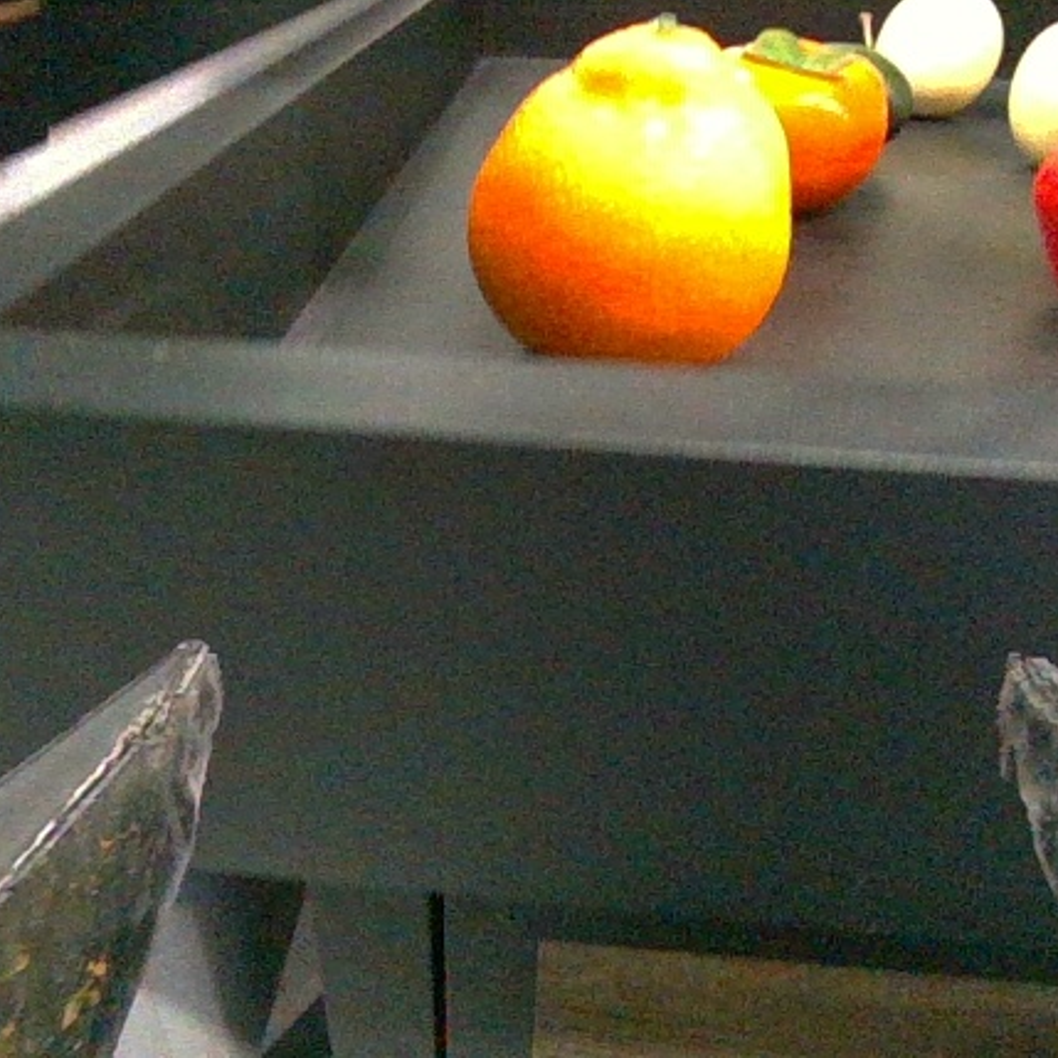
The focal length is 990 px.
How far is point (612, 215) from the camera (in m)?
0.233
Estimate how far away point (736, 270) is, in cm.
24.3
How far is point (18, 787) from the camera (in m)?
0.075
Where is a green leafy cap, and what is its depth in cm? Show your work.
Location: (795, 53)
Edges: (755, 39), (846, 64)
Apparent span = sqrt((846 - 755)**2 + (64 - 39)**2) = 94 px
Physical span ~ 3.9 cm
Distance = focal length * physical span / apparent span = 990 * 3.9 / 94 = 41.1 cm
